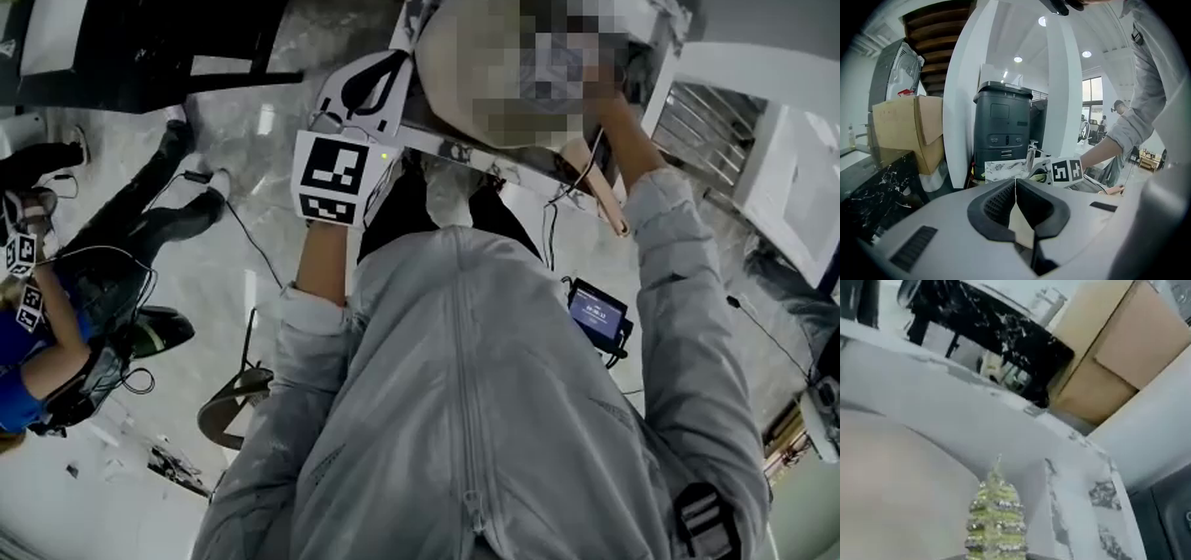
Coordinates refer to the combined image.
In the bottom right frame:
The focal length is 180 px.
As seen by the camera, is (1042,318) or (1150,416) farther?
(1042,318)

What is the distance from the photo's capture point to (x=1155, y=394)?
490 millimetres

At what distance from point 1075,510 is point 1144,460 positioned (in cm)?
60.6

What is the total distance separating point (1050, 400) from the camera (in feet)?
2.18

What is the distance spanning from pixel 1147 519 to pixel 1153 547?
79 mm

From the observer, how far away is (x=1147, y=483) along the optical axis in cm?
70.9

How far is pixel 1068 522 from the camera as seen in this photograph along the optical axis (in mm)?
169

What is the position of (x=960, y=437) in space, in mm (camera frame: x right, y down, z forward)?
(-61, 18, 196)

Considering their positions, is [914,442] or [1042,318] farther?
[1042,318]

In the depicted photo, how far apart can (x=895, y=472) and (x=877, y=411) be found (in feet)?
0.23

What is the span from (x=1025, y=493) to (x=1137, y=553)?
149mm

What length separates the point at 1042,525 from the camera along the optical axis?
16.5 centimetres

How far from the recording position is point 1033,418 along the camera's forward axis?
19.0 cm

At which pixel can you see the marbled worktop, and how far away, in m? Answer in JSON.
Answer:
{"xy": [1082, 495], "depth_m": 0.220}

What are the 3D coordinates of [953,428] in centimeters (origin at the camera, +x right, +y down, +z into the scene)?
(-6.7, 0.8, 18.9)

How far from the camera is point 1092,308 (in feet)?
1.90

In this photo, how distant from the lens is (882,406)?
0.17 m

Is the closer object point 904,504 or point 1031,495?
point 904,504

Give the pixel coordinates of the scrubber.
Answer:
(997, 539)
